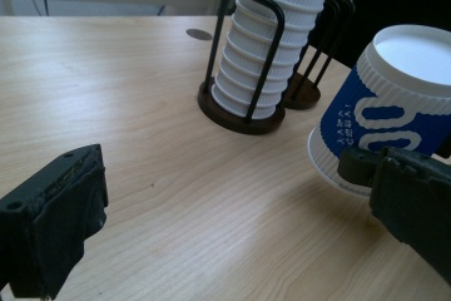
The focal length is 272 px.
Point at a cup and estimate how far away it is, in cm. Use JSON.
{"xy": [396, 106], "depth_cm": 14.9}
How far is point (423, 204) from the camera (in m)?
0.071
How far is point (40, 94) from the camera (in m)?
0.264
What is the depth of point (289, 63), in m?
0.261
